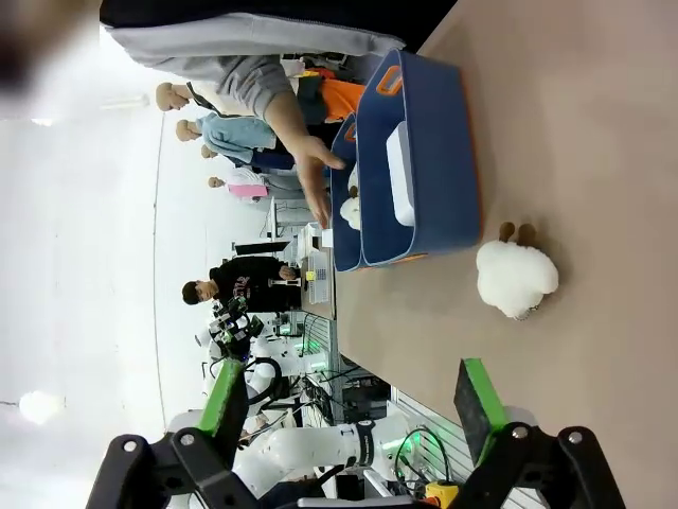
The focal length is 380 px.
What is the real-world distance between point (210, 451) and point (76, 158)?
498.5 cm

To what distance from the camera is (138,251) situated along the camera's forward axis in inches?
162.76

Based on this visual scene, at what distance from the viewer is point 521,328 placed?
1.213 feet

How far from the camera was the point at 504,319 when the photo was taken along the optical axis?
39.8 centimetres

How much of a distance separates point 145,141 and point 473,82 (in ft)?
15.169

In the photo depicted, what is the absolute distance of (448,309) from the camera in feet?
1.724

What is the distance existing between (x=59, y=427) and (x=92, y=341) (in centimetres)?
132.4

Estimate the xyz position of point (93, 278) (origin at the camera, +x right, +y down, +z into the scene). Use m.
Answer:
(-2.919, 0.198, 3.903)

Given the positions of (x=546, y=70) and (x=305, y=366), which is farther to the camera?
(x=305, y=366)

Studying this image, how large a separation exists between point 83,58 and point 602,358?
5231 millimetres

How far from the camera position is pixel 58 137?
3630mm

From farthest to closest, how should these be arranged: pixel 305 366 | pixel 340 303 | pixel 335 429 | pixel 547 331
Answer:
pixel 305 366
pixel 340 303
pixel 335 429
pixel 547 331

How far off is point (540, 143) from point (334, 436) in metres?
0.846

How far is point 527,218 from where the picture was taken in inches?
14.20

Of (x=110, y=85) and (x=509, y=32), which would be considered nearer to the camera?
(x=509, y=32)

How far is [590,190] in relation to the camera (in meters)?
0.273

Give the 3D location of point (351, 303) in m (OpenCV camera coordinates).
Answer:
(0.030, 0.115, 1.042)

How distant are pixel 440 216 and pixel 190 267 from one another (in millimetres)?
4426

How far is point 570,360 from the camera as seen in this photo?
297 millimetres

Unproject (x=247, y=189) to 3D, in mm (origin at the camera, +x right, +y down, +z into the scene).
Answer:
(-1101, -859, 4419)

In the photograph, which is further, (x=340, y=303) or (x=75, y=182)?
(x=75, y=182)

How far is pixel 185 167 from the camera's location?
4331mm

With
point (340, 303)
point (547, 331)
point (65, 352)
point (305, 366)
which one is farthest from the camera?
point (65, 352)
